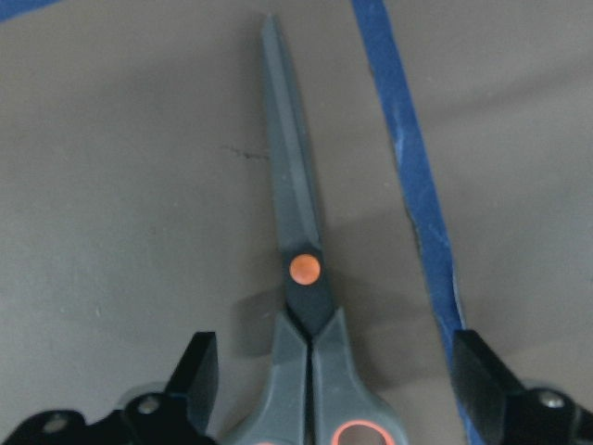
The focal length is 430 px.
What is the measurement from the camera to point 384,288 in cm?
15.4

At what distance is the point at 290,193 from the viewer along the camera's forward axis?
149mm

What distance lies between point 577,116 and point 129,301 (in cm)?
16.9

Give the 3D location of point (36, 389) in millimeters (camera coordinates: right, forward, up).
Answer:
(-101, 164, -65)

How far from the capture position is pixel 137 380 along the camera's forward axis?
0.162m

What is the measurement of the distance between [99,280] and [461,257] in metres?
0.131

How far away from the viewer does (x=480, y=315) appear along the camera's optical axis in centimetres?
15.4

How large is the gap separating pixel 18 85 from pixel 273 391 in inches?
5.45

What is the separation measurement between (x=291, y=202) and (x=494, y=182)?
0.230ft

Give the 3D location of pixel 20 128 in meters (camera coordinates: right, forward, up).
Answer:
(-0.098, 0.150, 0.033)

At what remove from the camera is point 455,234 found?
0.150m

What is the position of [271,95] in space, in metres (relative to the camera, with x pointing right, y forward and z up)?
(-0.010, 0.145, 0.043)

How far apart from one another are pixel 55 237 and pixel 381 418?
13.3cm

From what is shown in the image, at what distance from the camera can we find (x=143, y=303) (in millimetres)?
157

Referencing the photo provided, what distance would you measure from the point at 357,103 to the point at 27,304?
0.462 ft

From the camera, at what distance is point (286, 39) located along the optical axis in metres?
0.143

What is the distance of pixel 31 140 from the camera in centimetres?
15.0

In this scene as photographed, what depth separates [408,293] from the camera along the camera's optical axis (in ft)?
0.505
